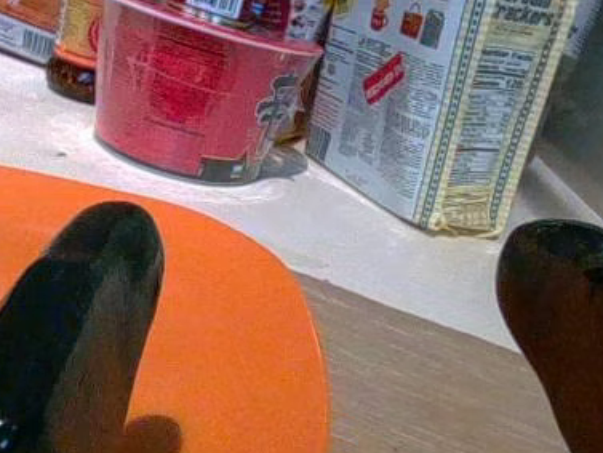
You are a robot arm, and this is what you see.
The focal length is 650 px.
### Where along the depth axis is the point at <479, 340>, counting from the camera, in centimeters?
27.1 cm

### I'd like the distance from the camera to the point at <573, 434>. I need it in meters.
0.088 m

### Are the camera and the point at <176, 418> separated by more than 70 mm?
Yes

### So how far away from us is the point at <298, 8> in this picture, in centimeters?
44.2 cm

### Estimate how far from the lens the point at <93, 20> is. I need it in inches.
16.0 in

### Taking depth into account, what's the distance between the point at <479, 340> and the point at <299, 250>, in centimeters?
9.1 cm

